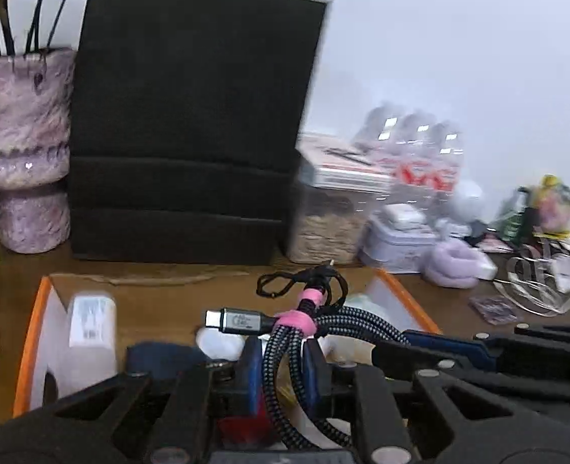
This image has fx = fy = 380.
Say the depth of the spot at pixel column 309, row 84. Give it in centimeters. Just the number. 37.7
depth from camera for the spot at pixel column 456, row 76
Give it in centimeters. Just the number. 53.1
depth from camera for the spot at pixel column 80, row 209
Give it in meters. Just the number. 0.382
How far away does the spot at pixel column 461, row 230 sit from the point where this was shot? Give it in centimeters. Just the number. 62.5
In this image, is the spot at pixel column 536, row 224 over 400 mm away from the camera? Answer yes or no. Yes
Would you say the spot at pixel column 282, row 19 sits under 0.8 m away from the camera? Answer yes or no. Yes
